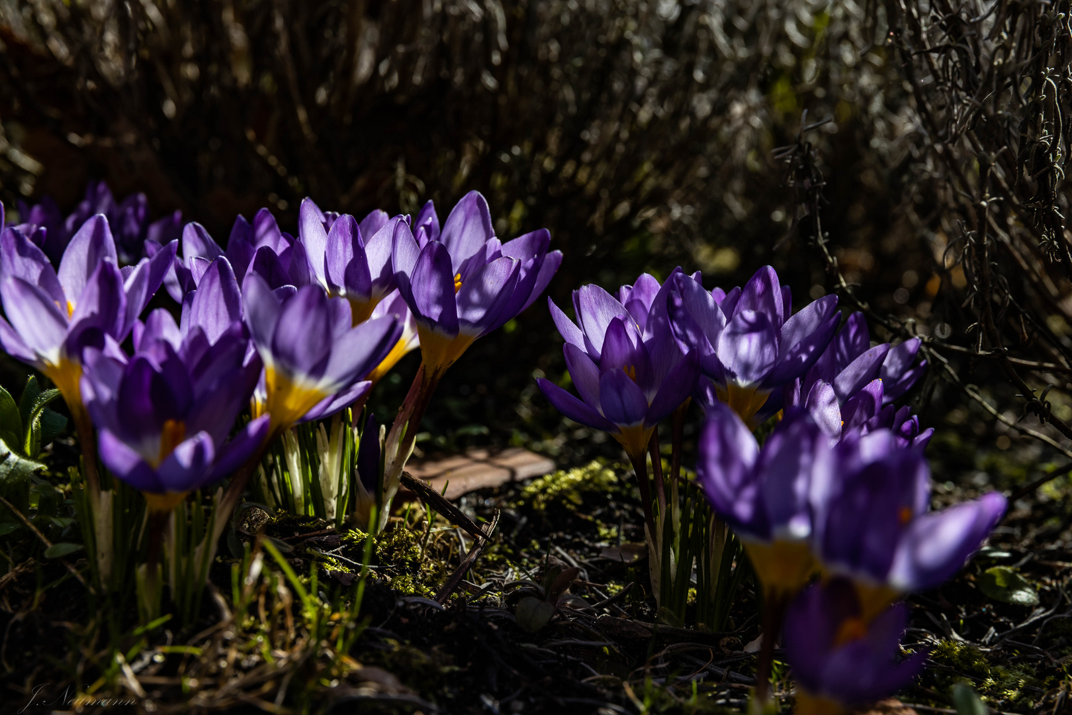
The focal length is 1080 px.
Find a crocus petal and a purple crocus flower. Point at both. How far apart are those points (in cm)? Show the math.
Crocus petal: at (731, 471), depth: about 25.0 cm
Purple crocus flower: at (174, 408), depth: about 26.0 cm
Offset in the image plane: about 13.4 cm
Depth offset = 26.0 - 25.0 = 1.0 cm
Total distance = sqrt(offset in the image plane^2 + depth offset^2) = sqrt(13.4^2 + 1.0^2) = 13.4 cm
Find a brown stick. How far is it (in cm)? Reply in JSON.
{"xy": [466, 563], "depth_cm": 33.5}
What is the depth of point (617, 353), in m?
0.309
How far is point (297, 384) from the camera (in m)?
0.276
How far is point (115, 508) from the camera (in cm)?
28.3
